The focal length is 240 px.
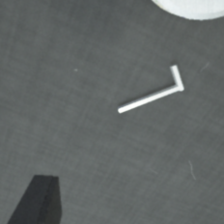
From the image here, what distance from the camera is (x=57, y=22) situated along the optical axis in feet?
0.61

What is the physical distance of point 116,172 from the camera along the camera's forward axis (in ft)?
0.82

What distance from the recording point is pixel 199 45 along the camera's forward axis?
0.630 feet

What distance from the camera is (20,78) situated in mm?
205

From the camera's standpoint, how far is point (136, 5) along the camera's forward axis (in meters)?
0.18

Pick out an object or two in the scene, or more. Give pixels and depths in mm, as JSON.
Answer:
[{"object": "hex key", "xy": [158, 94], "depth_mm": 205}]
